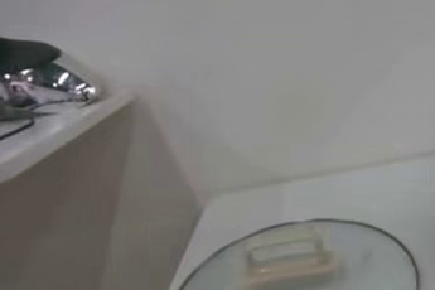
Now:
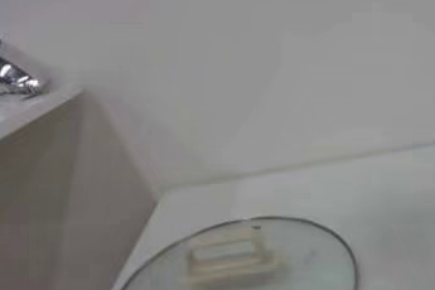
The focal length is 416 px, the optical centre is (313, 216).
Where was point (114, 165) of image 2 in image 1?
[162, 171]
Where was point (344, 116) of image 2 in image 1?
[391, 118]
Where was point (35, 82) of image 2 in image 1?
[92, 89]
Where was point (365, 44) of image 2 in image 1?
[413, 44]
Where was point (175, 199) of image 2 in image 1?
[222, 203]
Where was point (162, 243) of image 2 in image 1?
[213, 246]
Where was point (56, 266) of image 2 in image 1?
[104, 271]
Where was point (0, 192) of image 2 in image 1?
[54, 198]
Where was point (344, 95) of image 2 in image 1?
[391, 96]
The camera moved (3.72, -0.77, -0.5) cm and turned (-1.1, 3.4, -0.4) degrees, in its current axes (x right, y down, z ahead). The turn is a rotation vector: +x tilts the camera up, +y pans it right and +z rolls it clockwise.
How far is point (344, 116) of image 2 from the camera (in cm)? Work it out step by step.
Same point in image 1: (391, 118)
Lens distortion: small
Corrected for the turn = (391, 118) rotated by (1.1, -3.4, 0.4) degrees = (367, 111)
Parallax in x = 367 - 344 = 23 px
Pixels from centre = 367 - 313 = 54 px
Depth = (focal length * move right - pixels from centre * move ahead) / parallax = (416 * 3.72 - 54 * (-0.5)) / 23 = (1547.52 - (-27)) / 23 = 1574.52 / 23 = 68.5 cm
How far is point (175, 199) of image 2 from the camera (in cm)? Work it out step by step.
Same point in image 1: (222, 203)
Lens distortion: small
Corrected for the turn = (222, 203) rotated by (1.1, -3.4, 0.4) degrees = (196, 194)
Parallax in x = 196 - 175 = 21 px
Pixels from centre = 196 - 313 = -117 px
Depth = (focal length * move right - pixels from centre * move ahead) / parallax = (416 * 3.72 - (-117) * (-0.5)) / 21 = (1547.52 - 58.5) / 21 = 1489.02 / 21 = 70.9 cm
